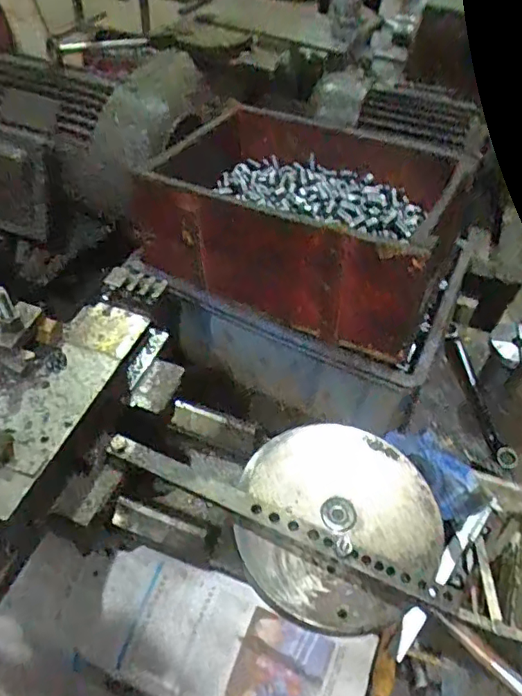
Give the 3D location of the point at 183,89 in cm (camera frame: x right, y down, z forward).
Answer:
(-25.7, -85.2, 181.7)

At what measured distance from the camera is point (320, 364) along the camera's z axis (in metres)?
0.675

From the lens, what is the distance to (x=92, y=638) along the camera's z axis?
1.793ft

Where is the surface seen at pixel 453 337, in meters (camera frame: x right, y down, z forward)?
(0.299, -0.017, 0.858)

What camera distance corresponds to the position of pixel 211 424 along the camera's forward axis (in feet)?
1.920

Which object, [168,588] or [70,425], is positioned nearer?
[70,425]

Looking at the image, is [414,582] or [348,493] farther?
[348,493]

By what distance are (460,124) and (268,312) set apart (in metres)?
0.489

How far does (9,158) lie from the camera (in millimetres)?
678

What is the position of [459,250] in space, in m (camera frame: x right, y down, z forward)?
(0.278, -0.137, 0.773)

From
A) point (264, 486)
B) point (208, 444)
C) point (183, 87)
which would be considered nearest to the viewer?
point (264, 486)

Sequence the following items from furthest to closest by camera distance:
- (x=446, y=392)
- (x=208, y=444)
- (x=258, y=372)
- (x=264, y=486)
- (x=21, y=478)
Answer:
(x=446, y=392)
(x=258, y=372)
(x=208, y=444)
(x=264, y=486)
(x=21, y=478)

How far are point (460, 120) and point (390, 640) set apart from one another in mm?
755

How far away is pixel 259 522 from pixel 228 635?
5.37 inches

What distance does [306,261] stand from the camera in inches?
23.50

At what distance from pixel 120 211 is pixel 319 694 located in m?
0.622

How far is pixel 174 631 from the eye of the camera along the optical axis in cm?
53.8

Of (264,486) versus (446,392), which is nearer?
(264,486)

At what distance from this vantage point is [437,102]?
34.27 inches

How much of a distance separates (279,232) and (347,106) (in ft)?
1.385

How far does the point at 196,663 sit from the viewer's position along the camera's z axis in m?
0.522

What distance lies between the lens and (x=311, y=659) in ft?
1.688

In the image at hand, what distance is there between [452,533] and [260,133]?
23.42 inches
